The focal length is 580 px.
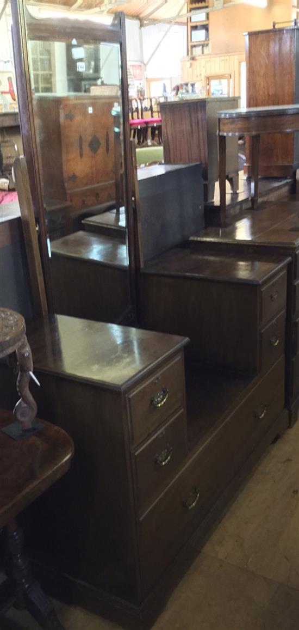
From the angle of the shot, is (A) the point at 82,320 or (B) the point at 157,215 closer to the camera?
(A) the point at 82,320

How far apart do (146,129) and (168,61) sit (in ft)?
17.5

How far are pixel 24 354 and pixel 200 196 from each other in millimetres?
1642

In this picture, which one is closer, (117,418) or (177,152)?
(117,418)

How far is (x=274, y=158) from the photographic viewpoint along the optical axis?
3689 millimetres

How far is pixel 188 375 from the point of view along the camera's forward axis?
231cm

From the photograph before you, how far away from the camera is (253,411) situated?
2262 mm

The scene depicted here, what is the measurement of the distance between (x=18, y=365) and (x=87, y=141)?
0.99 meters

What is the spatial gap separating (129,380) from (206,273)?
949 mm

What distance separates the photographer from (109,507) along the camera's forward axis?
5.00ft

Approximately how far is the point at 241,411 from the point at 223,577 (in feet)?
1.90

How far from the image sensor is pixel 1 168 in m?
4.20

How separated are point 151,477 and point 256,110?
1811 mm

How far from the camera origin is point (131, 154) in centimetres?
218

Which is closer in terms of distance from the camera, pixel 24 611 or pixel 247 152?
pixel 24 611

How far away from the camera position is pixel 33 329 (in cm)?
177

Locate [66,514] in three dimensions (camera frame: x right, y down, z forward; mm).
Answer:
(-236, 564, 1632)

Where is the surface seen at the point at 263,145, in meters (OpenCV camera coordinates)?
(0.73, -1.08, 3.69)

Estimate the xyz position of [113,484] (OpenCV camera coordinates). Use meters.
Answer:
(-0.09, 0.44, 1.49)

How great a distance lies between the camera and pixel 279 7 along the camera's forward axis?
10.3 metres

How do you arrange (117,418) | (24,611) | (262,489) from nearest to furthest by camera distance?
(117,418), (24,611), (262,489)

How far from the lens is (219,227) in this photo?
2771 millimetres

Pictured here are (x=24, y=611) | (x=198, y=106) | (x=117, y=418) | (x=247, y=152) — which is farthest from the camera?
(x=247, y=152)
